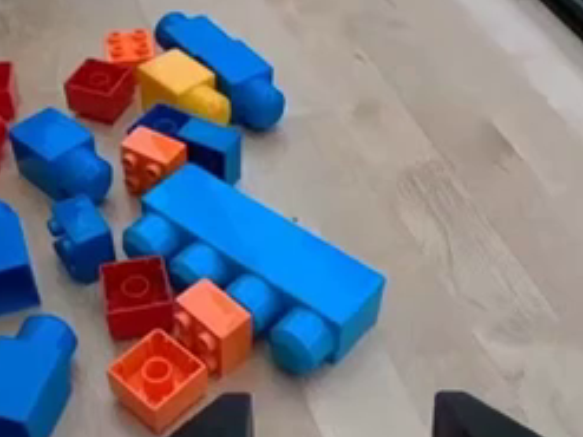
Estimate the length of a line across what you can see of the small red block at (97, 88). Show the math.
Actual span ≈ 4.0 cm
Edge pixels: (69, 79), (129, 100)
Apparent span = √((129 - 69)² + (100 - 79)²) = 64 px
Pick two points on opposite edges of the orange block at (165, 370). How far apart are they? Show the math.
Actual span ≈ 3.6 cm
Edge pixels: (129, 407), (186, 350)
Apparent span = √((186 - 129)² + (407 - 350)²) = 81 px
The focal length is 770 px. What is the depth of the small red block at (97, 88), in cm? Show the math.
Depth = focal length · actual span / apparent span = 770 · 4.0 / 64 = 48.1 cm
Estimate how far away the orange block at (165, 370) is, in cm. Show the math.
Depth = focal length · actual span / apparent span = 770 · 3.6 / 81 = 34.2 cm
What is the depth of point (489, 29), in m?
0.561
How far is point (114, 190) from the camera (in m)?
0.441
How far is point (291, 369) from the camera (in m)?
0.363
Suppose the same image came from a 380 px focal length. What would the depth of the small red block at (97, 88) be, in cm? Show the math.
Depth = focal length · actual span / apparent span = 380 · 4.0 / 64 = 23.8 cm
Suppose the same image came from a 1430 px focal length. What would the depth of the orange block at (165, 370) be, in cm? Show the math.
Depth = focal length · actual span / apparent span = 1430 · 3.6 / 81 = 63.6 cm
